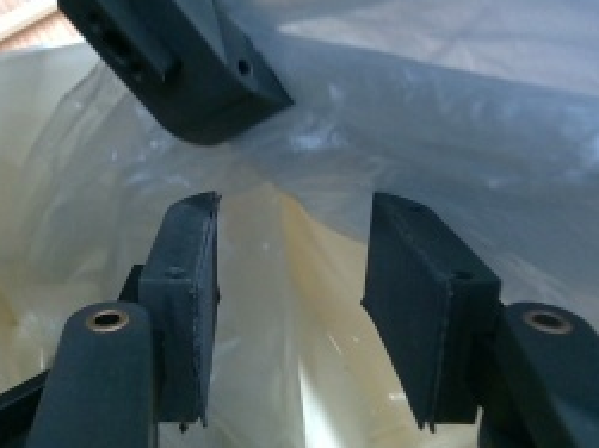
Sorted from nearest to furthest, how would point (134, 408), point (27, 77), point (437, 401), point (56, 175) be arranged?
point (134, 408)
point (437, 401)
point (27, 77)
point (56, 175)

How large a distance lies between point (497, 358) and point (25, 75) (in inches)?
5.55

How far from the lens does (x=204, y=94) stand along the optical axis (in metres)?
0.086

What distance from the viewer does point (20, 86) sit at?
144 mm

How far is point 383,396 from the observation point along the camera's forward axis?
0.873 feet

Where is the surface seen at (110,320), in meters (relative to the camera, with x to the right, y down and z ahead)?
(-0.025, 0.013, 0.067)

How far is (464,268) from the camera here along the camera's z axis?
0.075 meters

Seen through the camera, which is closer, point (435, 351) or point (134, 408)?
point (134, 408)

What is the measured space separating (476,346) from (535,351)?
0.010 meters

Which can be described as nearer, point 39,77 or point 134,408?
point 134,408

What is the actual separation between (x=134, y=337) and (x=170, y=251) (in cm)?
1.9

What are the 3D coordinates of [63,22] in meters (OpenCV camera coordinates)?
(-0.166, -0.142, 0.344)

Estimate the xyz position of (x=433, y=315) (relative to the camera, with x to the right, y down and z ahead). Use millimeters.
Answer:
(18, 13, 75)

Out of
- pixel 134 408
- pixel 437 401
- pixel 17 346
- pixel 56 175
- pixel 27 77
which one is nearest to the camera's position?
pixel 134 408

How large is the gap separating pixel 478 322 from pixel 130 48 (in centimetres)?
6.7

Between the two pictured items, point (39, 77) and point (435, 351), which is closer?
point (435, 351)

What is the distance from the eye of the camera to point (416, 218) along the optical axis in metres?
0.094

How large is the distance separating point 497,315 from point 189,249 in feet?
0.147

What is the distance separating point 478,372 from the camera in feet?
0.239

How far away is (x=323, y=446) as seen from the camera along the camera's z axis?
9.75 inches

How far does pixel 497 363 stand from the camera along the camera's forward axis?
68mm

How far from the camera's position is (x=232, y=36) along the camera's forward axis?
0.086m

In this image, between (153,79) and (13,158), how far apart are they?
0.347 feet
